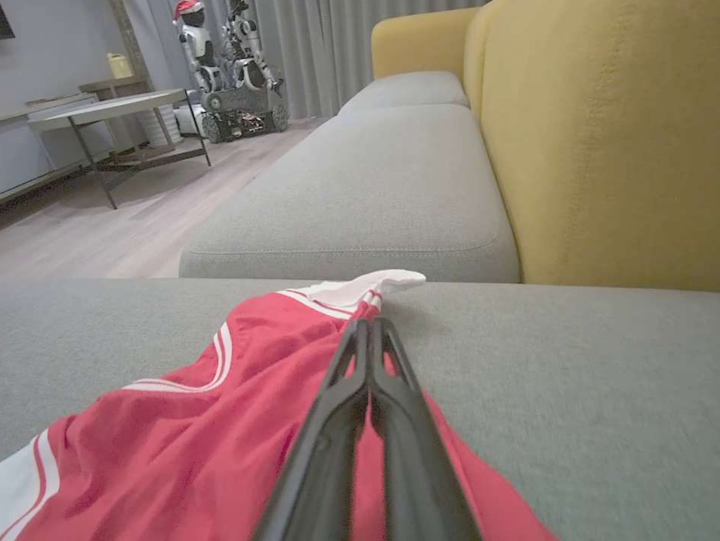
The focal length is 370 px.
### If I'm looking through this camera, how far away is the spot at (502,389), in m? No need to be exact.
Roughly 0.25 metres

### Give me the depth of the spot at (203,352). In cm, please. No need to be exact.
Roughly 30 centimetres

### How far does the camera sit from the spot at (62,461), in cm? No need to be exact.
Roughly 21 centimetres

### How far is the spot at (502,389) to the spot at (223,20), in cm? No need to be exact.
Roughly 399 centimetres

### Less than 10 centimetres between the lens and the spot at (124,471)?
No

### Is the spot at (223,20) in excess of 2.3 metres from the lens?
Yes

